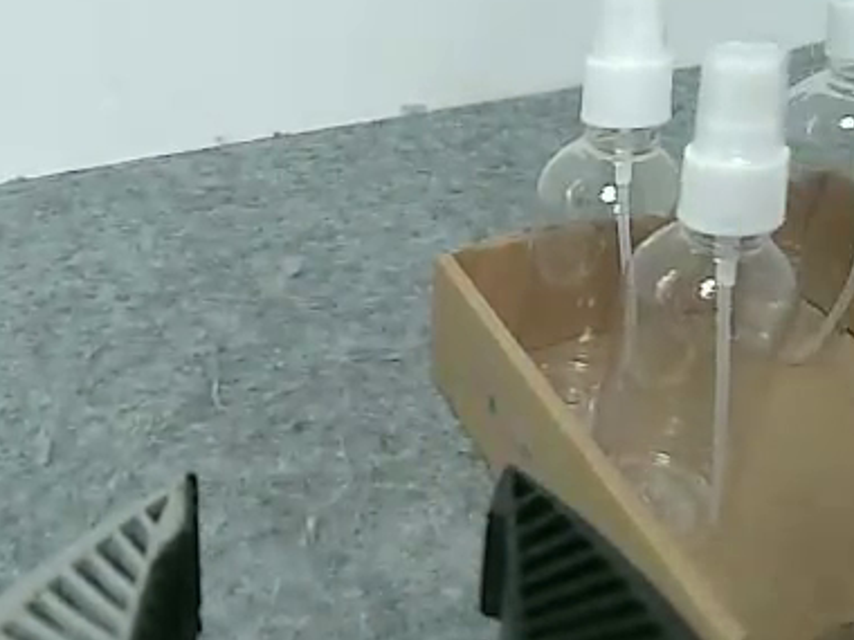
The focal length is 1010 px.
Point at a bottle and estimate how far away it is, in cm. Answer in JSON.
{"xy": [711, 297], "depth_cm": 22.4}
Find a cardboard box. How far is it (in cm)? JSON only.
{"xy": [821, 593], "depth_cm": 25.9}
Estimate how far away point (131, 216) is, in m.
0.386
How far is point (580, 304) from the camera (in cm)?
29.2
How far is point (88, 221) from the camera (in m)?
0.386
